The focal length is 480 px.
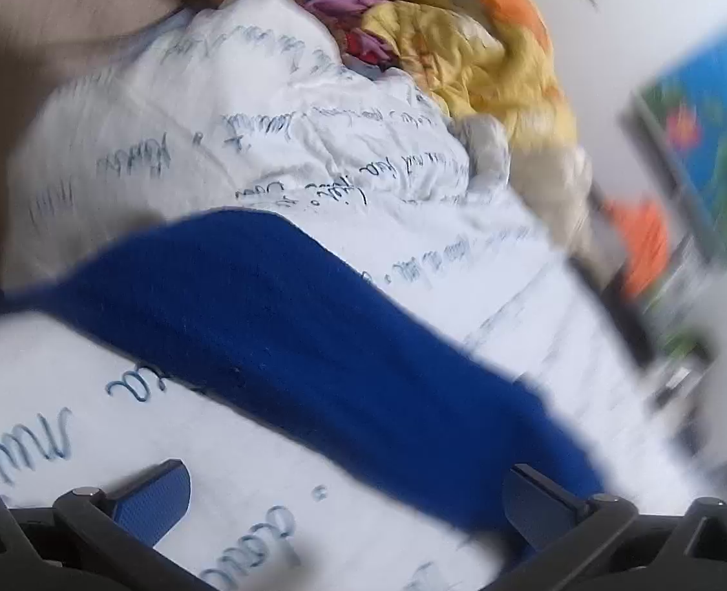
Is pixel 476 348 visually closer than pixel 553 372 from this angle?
Yes

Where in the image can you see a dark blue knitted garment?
[293,335]

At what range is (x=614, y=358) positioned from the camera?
26.30 inches

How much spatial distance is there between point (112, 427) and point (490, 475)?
7.34 inches

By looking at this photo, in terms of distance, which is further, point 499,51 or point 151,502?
point 499,51

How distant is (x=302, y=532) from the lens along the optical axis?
0.152m

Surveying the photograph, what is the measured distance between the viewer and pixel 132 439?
12.3 cm

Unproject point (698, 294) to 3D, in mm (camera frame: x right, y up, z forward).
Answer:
(1851, 67, 2208)

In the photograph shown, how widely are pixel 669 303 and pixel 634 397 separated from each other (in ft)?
6.430

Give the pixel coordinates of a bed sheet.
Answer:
[228,135]

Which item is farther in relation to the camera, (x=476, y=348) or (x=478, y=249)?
(x=478, y=249)

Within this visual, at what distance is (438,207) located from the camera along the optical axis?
383mm

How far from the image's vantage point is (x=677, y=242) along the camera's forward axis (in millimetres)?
2209

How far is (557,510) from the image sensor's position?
10.1 cm

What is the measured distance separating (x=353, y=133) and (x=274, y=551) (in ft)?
0.959

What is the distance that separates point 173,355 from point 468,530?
16.4 centimetres

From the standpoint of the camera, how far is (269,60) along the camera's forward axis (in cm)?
29.9

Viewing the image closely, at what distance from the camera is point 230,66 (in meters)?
0.260

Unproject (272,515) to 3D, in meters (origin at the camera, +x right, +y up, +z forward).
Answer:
(-0.030, -0.073, 0.147)
